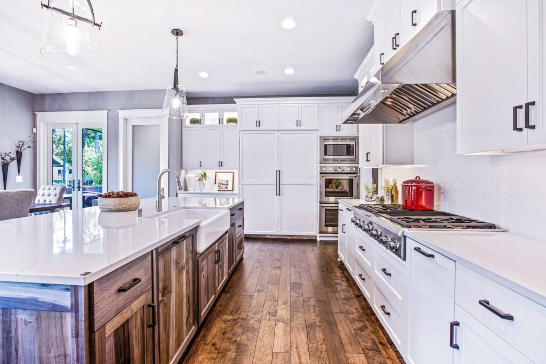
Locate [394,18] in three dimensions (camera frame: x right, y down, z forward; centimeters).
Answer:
(101, -136, 213)

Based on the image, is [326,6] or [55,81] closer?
[326,6]

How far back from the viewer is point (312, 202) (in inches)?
185

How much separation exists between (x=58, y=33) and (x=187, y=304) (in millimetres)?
1816

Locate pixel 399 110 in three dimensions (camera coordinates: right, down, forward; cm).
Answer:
(118, -68, 241)

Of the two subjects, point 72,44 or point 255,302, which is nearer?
point 72,44

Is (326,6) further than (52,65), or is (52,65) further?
(52,65)

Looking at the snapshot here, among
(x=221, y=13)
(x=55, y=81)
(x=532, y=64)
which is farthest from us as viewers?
(x=55, y=81)

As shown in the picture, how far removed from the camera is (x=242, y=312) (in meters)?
2.19

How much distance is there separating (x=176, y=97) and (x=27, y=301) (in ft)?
7.34

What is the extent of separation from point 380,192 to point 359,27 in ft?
6.64

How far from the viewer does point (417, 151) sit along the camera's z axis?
2.61 meters

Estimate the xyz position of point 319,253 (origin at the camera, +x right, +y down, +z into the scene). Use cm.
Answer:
(70, 108, 389)

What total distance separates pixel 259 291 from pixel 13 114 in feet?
19.1

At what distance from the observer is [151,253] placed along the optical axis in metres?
1.19

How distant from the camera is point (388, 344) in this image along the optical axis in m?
1.79

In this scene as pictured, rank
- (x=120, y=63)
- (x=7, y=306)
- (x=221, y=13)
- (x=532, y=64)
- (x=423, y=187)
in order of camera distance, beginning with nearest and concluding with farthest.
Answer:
1. (x=7, y=306)
2. (x=532, y=64)
3. (x=423, y=187)
4. (x=221, y=13)
5. (x=120, y=63)

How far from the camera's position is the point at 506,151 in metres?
1.43

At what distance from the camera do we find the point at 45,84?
4.78m

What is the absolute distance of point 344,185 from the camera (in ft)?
14.9

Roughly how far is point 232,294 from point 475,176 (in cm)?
225

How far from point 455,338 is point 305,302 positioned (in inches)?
56.3

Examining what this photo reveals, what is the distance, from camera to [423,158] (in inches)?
98.0
